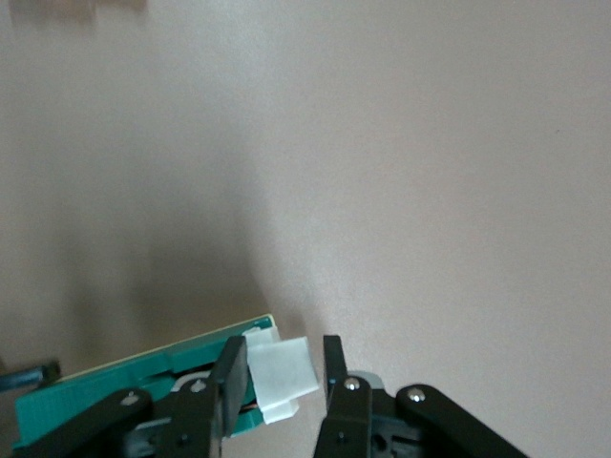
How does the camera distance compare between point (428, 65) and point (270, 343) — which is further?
point (428, 65)

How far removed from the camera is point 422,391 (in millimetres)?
113

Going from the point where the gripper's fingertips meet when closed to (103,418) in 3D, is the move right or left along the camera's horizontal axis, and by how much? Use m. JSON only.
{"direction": "left", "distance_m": 0.047}

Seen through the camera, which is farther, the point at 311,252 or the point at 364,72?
the point at 364,72

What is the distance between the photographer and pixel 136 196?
213 mm

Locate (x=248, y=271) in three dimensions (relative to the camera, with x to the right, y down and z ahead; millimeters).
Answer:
(-34, 24, 215)

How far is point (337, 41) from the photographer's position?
24.4 cm

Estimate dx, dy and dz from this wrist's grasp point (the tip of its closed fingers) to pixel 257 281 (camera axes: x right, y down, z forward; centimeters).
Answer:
(-1.9, -3.0, 5.1)

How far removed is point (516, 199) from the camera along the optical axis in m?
0.244

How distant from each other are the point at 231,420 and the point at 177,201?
0.130m

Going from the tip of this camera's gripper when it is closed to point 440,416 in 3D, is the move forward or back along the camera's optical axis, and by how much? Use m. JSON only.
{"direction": "back", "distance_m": 0.063}

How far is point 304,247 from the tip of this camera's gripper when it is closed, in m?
0.076

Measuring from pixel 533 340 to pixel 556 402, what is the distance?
4.0 centimetres

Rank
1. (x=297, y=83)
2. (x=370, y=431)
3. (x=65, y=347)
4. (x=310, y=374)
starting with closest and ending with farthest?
(x=370, y=431) < (x=310, y=374) < (x=65, y=347) < (x=297, y=83)

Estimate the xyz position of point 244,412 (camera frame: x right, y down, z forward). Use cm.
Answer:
(-2.8, 8.0, 16.1)

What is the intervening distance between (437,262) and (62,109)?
0.798 feet

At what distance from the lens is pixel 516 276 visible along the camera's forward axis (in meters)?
0.237

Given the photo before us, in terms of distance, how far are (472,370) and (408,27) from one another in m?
0.230

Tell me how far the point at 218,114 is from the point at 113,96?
2.46 inches

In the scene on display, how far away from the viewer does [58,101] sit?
0.214 metres

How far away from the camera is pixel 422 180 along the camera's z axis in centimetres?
23.7

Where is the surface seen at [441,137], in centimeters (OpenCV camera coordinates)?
(8.8, -6.1, 24.4)

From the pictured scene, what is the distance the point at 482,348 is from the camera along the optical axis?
0.745 ft

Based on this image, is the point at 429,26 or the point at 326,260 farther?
the point at 429,26

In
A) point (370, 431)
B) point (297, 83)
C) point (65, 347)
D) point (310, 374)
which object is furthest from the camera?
point (297, 83)

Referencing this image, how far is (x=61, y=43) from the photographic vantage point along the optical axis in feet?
0.720

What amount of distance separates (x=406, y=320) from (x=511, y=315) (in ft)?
0.230
